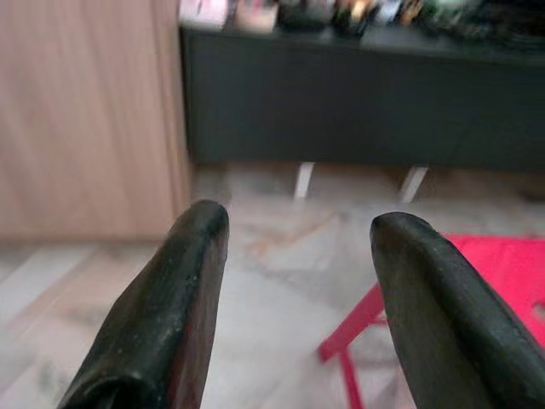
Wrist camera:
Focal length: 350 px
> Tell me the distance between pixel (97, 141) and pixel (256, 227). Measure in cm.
approximately 54.9cm
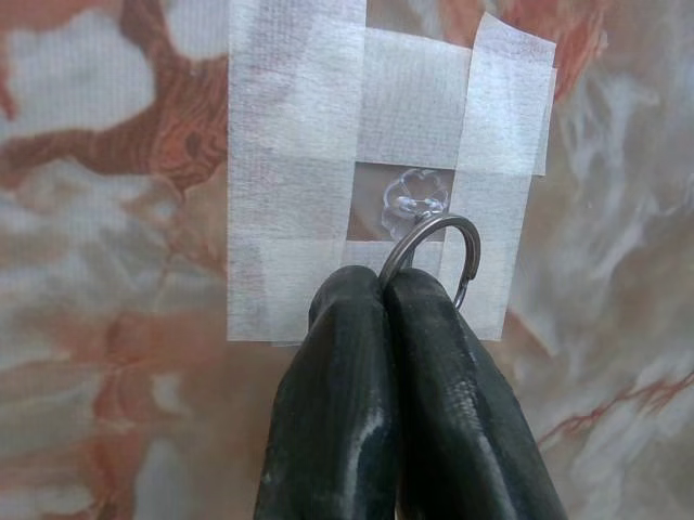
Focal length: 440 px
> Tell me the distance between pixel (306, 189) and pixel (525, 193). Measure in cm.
approximately 7.8cm
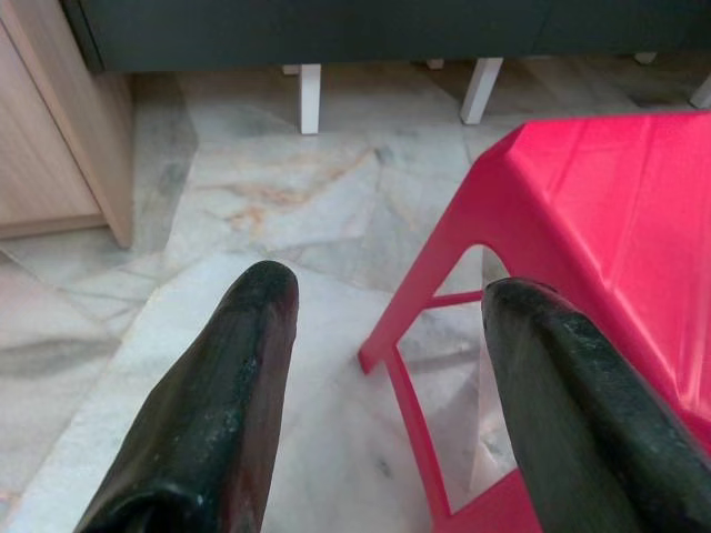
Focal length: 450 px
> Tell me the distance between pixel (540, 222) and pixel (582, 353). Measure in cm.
approximately 24.7cm
